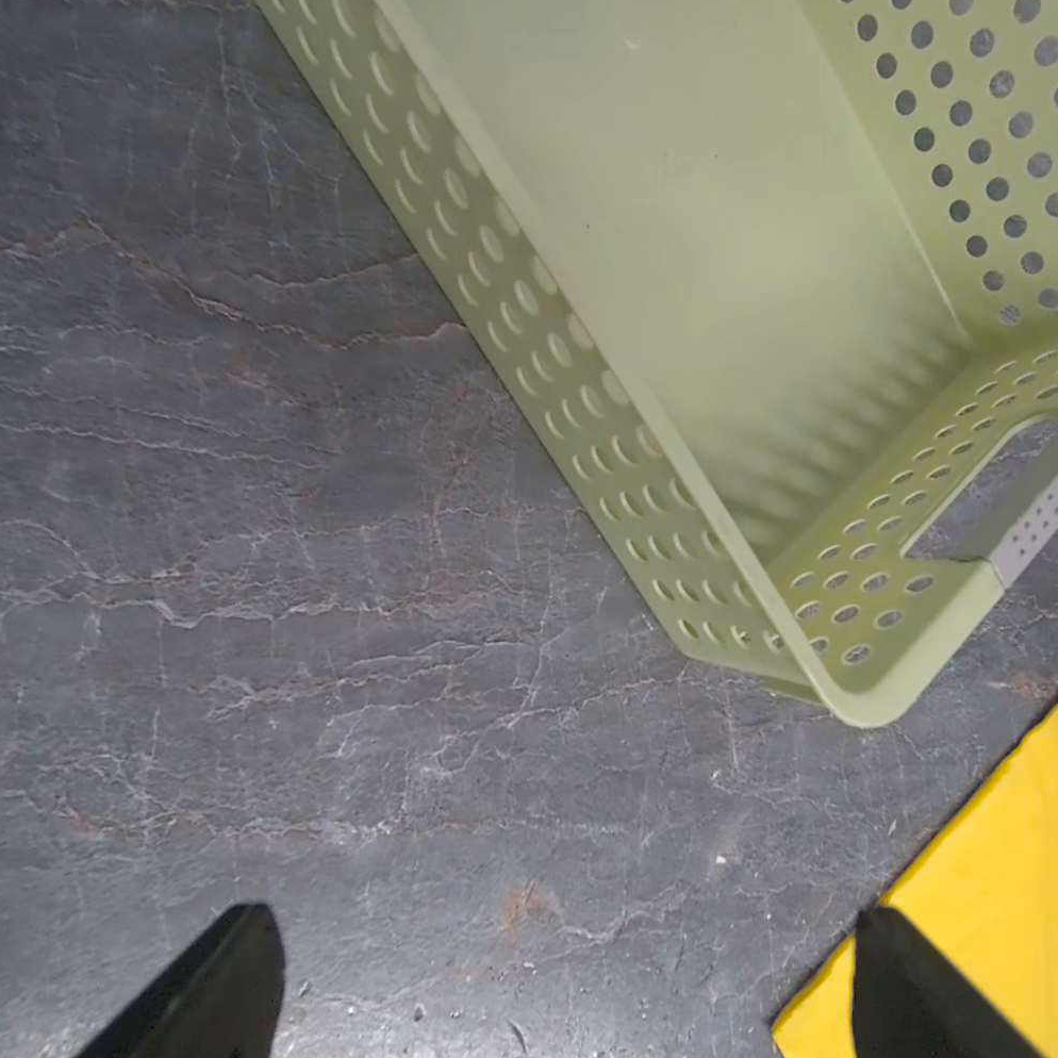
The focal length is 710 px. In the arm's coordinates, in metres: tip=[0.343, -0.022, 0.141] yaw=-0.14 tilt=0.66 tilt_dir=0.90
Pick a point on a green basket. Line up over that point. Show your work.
Green basket: at (771, 172)
Where the gripper would land: (392, 764)
Error right in the picture ~ 0.138 m
Error up in the picture ~ 0.200 m
Picture right, in the arm's axes = (cos(yaw), sin(yaw)) = (cos(-0.14), sin(-0.14)) = (0.990, -0.140)
Picture up, in the arm's axes = (-sin(yaw), cos(yaw)) = (0.140, 0.990)
Move = error right * picture right + error up * picture up = 0.138 * (0.990, -0.140) + 0.200 * (0.140, 0.990) = (0.165, 0.179) m
Goal = tip + move = (0.343, -0.022) + (0.165, 0.179) = (0.508, 0.157) m
Length of the move = sqrt(0.165**2 + 0.179**2) = 0.243 m
Already lined up (within 0.02 m)? 0.243 >= 0.02, so no
